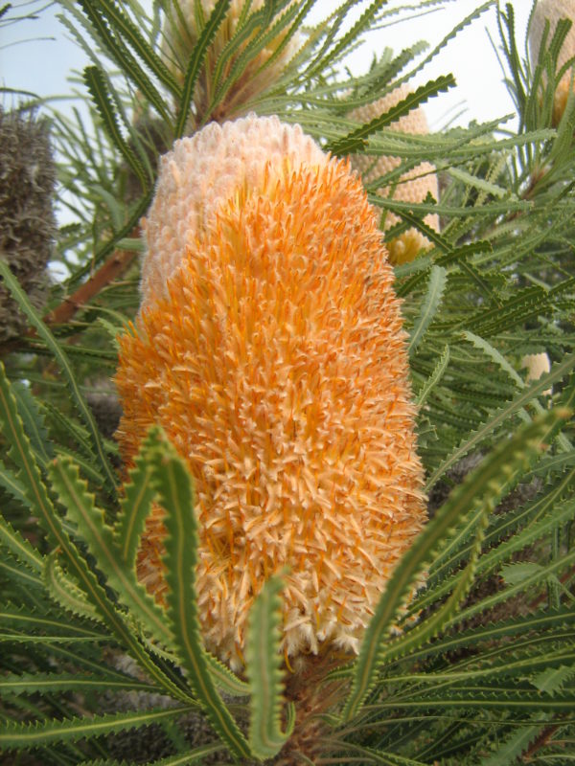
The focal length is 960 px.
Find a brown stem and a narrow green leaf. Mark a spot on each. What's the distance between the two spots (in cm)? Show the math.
Brown stem: at (93, 284), depth ≈ 37.3 cm
Narrow green leaf: at (186, 591), depth ≈ 17.8 cm
Difference in the image plane ≈ 9.6 cm
Depth difference = 37.3 - 17.8 = 19.5 cm
Total distance = √(difference in the image plane² + depth difference²) = √(9.6² + 19.5²) = 21.7 cm
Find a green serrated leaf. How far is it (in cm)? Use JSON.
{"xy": [104, 547], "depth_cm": 19.0}
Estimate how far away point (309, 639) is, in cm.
22.0
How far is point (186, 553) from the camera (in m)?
0.174
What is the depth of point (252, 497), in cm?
22.0
